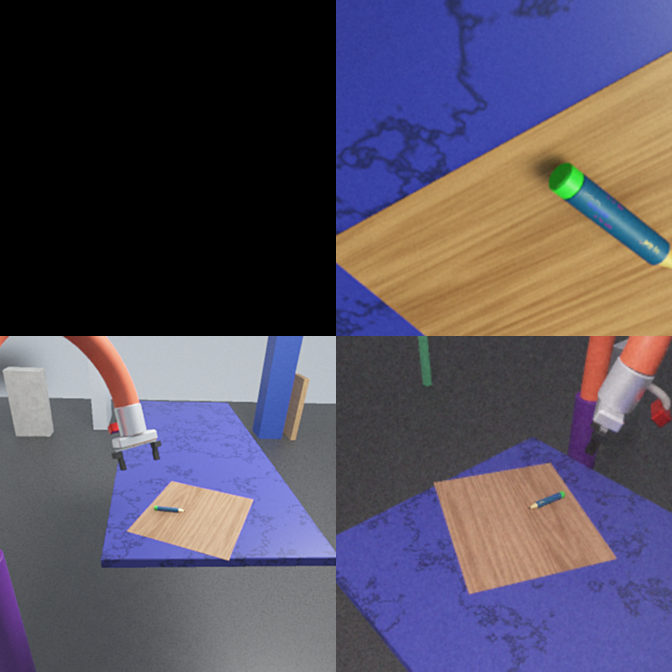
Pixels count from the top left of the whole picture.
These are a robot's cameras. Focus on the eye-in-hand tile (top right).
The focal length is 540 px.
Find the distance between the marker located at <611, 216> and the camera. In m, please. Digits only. 0.240
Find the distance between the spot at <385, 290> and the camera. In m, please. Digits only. 0.287
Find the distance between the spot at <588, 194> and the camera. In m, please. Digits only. 0.233
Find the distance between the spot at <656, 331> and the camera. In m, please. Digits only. 0.311
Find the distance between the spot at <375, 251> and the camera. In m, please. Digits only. 0.270
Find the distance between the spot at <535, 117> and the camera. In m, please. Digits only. 0.227
